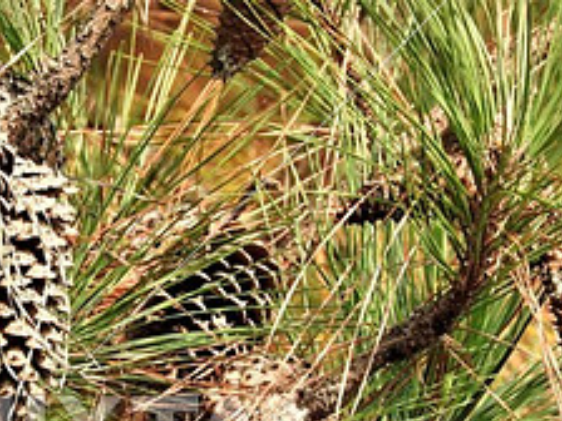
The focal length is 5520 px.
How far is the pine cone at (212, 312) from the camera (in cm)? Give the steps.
Endpoints: (129, 340), (276, 264)
Actual size ≈ 7.9 cm
Size in the image = √((276 − 129)² + (340 − 264)²) = 165 px
Distance = focal length × actual size / size in the image = 5520 × 7.9 / 165 = 264.3 cm
